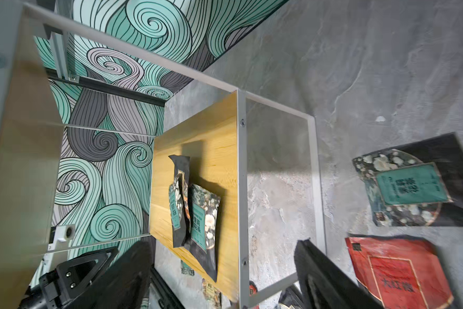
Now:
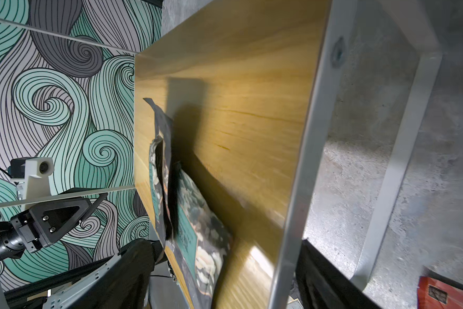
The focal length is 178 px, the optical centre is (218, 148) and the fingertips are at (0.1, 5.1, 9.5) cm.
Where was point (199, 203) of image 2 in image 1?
[204, 193]
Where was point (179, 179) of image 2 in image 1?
[192, 189]
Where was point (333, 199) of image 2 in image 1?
[293, 209]
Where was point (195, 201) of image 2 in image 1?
[202, 194]
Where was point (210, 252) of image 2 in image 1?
[211, 213]
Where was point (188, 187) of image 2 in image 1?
[198, 190]
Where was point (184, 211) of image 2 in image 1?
[197, 203]
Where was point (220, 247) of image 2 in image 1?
[216, 204]
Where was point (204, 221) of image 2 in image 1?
[207, 199]
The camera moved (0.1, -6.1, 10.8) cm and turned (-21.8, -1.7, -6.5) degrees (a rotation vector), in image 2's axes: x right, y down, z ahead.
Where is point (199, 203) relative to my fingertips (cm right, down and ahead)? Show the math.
Match in image 1: (204, 193)
Lens distortion: small
Without the rotation = (204, 193) rotated by (21.8, 1.7, 6.5) degrees = (209, 123)
Disparity in y = 123 − 203 = -80 px
Pixels from centre = 123 − 148 = -25 px
Depth = (focal length × move down − pixels from centre × move ahead) / disparity = (178 × (-6.1) − (-25) × 10.8) / (-80) = (-1085.8 − (-270)) / (-80) = -815.8 / (-80) = 10.2 cm
Right of the camera ≈ -1.1 cm
Down from the camera ≈ 2.9 cm
From the fingertips = (right, down, depth) − fingertips = (-1.1, 2.9, 10.2) − (0.1, 5.1, 9.5) = (-1.2, -2.2, 0.7) cm
Between the fingers? no
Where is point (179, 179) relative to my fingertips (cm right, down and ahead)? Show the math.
Match in image 1: (192, 189)
Lens distortion: small, but non-square pixels can throw off triangulation
Estimated depth ≈ 11.6 cm
Right of the camera ≈ -2.6 cm
Down from the camera ≈ 1.8 cm
From the fingertips = (right, down, depth) − fingertips = (-2.6, 1.8, 11.6) − (0.1, 5.1, 9.5) = (-2.7, -3.3, 2.1) cm
Between the fingers? no
